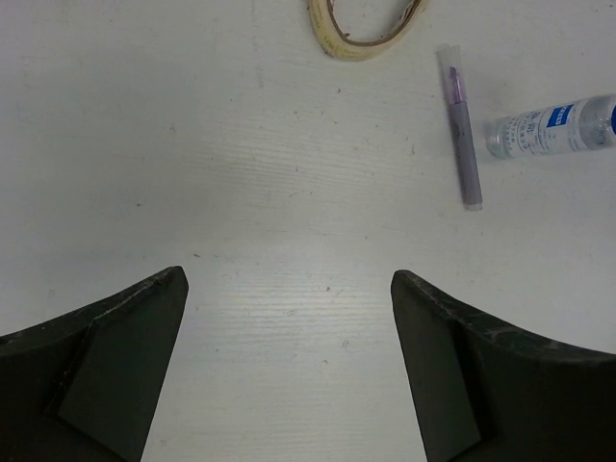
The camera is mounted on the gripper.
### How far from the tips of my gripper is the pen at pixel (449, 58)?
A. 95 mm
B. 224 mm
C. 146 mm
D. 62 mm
B

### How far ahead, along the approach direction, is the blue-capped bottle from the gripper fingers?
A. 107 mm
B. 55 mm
A

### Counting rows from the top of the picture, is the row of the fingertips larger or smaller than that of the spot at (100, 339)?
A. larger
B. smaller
B

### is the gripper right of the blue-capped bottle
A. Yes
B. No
B

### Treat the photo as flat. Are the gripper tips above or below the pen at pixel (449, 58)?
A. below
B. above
A

